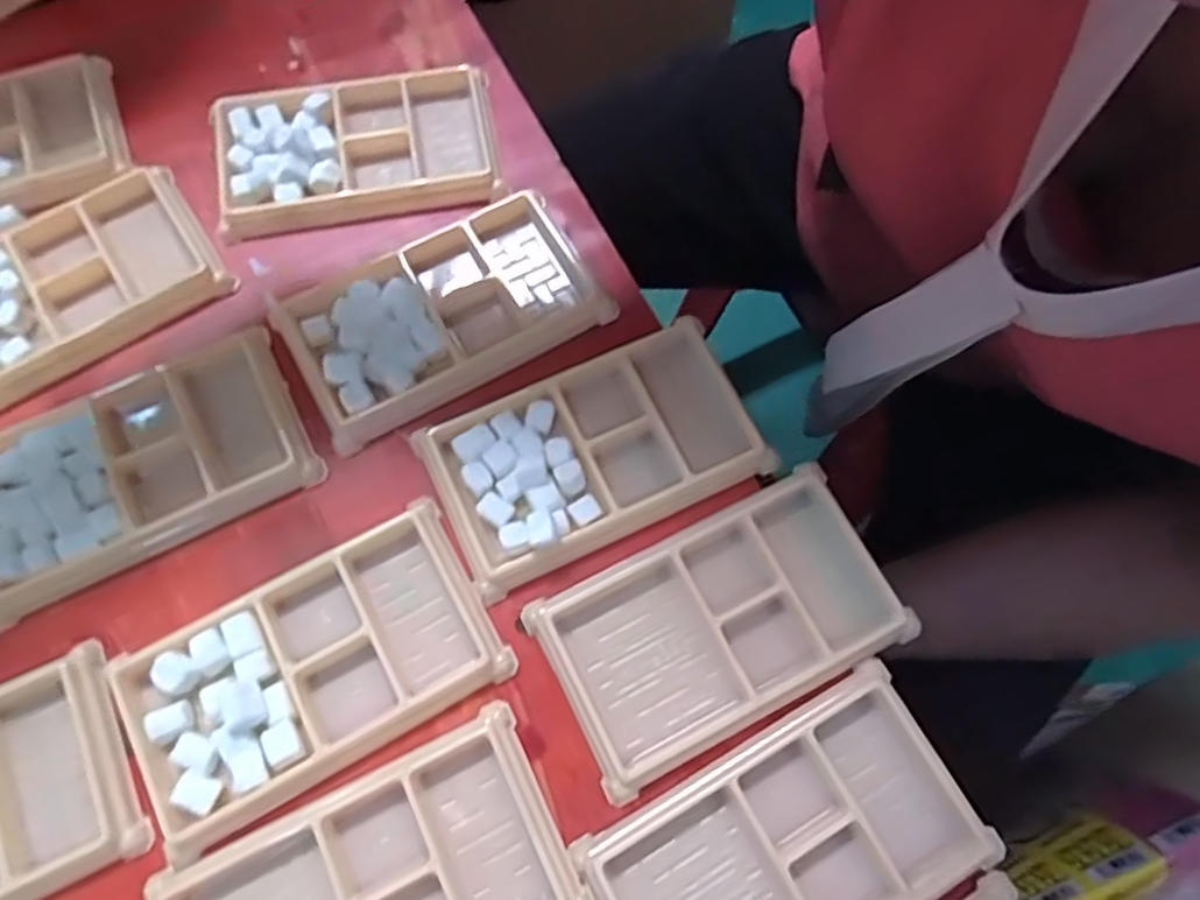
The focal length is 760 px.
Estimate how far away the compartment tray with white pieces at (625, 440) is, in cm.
32.1
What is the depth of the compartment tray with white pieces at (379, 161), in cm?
36.9
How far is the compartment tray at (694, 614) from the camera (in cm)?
30.3
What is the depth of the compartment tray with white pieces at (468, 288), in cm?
34.1
